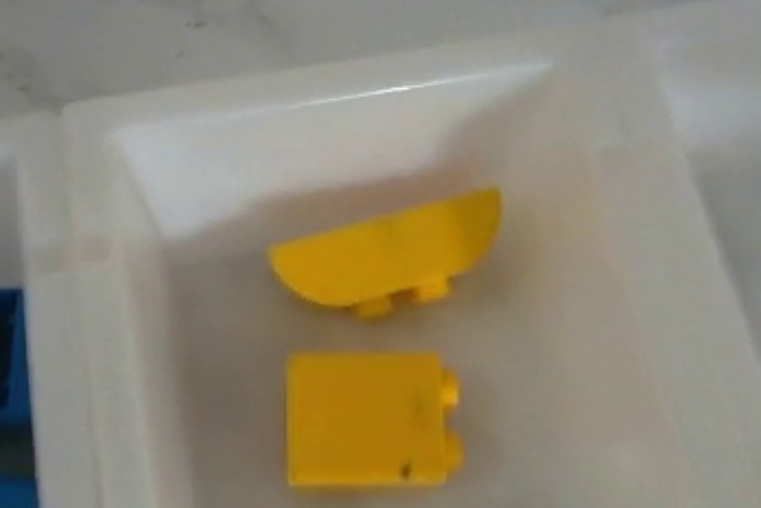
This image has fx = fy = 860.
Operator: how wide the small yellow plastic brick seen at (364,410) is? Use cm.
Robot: 3.9 cm
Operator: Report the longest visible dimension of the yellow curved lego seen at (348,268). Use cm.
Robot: 5.6 cm
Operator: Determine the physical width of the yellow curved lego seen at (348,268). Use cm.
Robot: 2.0 cm
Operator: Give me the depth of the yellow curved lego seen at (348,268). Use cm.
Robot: 22.5 cm
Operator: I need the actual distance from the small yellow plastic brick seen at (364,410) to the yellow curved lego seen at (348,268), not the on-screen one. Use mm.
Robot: 38 mm
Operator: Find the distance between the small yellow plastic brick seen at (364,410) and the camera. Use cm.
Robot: 21.2 cm
